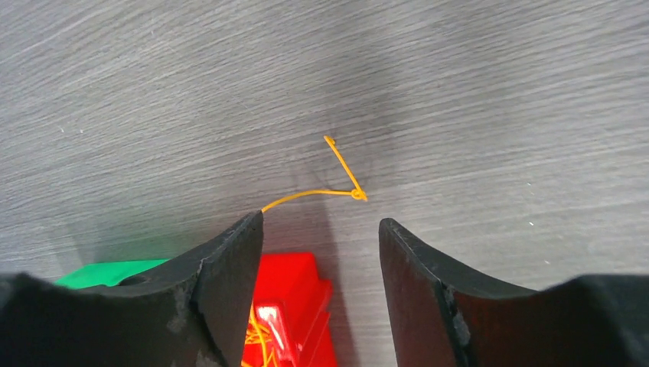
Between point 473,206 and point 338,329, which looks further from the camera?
point 338,329

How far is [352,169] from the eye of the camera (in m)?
0.212

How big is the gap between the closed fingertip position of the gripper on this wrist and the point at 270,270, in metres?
0.079

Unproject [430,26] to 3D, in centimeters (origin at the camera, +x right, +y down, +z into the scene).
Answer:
(5.7, -8.6, 17.9)

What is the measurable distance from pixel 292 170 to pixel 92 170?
0.588 feet

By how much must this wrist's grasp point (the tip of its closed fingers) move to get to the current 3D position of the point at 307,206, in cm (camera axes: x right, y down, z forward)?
(-1.0, -0.2, 7.8)

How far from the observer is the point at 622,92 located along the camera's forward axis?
16.4 centimetres

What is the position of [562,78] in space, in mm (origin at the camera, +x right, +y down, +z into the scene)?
(122, -55, 169)

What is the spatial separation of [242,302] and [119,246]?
230mm

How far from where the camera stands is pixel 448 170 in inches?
7.72

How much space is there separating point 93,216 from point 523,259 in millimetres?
334

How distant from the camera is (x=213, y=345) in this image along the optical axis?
8.4 cm

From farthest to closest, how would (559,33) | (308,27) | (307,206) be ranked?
1. (307,206)
2. (308,27)
3. (559,33)

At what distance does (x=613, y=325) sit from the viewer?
0.033 m

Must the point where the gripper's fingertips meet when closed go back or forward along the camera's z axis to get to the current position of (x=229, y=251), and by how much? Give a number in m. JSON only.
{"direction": "back", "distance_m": 0.050}

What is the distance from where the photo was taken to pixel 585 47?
16.3cm

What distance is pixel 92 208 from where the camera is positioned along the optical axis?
0.933 ft

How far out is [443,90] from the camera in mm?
186

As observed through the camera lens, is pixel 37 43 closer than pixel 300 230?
No

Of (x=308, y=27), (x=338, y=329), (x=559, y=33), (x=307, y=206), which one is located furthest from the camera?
(x=338, y=329)

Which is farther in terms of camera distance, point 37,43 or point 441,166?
point 37,43

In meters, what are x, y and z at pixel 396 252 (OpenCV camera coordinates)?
(0.023, 0.023, 0.111)

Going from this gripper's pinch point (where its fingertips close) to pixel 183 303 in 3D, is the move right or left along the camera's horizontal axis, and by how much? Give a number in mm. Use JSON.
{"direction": "left", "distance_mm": 26}

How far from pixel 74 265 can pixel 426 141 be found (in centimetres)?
33.5

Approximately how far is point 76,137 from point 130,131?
2.26 inches

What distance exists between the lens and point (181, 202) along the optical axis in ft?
0.840

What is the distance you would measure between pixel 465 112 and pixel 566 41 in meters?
0.057
